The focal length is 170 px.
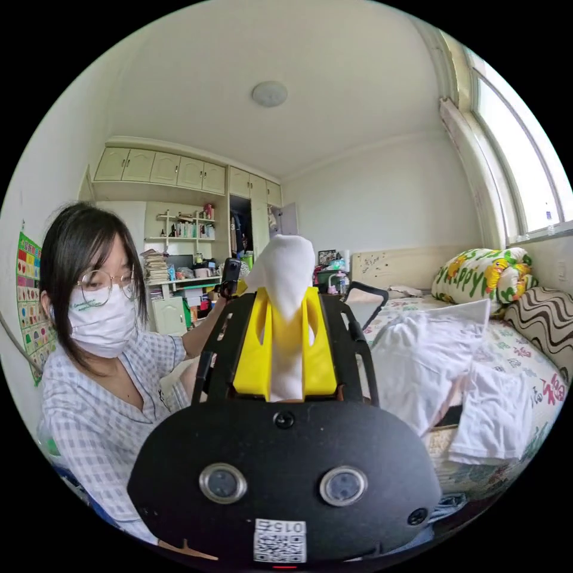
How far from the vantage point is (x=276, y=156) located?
2.439 meters

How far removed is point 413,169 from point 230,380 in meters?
2.995

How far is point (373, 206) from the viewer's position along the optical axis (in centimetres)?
215.9

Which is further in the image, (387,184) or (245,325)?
(387,184)

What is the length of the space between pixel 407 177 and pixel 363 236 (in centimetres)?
116.0

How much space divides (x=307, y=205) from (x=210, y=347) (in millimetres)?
3327

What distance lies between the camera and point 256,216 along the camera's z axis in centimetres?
287.2

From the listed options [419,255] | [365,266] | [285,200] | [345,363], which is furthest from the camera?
[285,200]

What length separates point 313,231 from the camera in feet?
9.597

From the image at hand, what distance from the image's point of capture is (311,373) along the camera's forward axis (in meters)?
0.064

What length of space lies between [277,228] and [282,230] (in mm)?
125

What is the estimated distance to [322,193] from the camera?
2.716m

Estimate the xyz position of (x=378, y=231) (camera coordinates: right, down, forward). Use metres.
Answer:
(1.328, -0.852, 2.177)

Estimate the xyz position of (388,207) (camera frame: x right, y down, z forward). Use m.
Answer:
(1.462, -1.197, 2.016)

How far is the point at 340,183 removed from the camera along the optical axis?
2.454 m

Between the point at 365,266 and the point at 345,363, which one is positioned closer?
the point at 345,363

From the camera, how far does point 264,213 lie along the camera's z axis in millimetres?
3001

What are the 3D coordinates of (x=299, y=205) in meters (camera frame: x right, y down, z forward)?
(0.243, -1.662, 3.051)

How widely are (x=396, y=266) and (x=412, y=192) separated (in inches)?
43.57

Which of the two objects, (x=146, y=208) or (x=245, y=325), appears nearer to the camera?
(x=245, y=325)

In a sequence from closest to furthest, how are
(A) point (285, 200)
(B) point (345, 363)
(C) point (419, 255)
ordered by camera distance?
(B) point (345, 363) → (C) point (419, 255) → (A) point (285, 200)

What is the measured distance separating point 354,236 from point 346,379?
2730mm

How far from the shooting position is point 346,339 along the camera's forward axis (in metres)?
0.077
